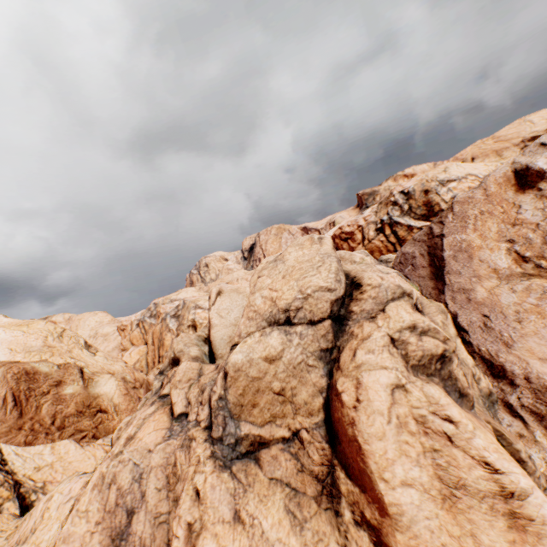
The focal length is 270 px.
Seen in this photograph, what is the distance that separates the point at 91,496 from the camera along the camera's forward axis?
5395mm

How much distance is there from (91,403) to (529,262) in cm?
3632

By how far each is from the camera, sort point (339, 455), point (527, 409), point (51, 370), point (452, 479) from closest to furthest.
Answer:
point (452, 479)
point (339, 455)
point (527, 409)
point (51, 370)

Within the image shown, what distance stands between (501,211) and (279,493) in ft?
24.2

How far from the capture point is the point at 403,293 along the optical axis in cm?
492

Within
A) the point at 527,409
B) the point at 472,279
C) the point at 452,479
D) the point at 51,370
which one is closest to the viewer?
the point at 452,479

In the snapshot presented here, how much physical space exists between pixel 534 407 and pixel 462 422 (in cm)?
261

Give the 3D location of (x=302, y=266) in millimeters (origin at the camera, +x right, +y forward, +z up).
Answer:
(636, 5898, 157)

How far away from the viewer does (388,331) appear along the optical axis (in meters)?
4.55

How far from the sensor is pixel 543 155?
19.0ft

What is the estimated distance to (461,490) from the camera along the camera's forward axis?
3.23 meters

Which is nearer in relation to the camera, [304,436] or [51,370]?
[304,436]

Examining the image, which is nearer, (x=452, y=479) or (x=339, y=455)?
(x=452, y=479)

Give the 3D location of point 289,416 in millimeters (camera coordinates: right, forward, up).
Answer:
(313, 5410, -2832)

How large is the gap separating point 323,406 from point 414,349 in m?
1.98

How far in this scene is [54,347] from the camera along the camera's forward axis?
3478 centimetres

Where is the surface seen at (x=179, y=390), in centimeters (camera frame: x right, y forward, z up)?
(-239, 698, -298)

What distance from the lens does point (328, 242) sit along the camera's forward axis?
6.43 metres

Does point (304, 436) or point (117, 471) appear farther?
point (117, 471)

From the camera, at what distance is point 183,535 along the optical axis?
448 cm

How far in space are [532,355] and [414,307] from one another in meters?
2.32

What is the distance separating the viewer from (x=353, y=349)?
4707 mm

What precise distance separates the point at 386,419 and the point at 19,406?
32201 mm
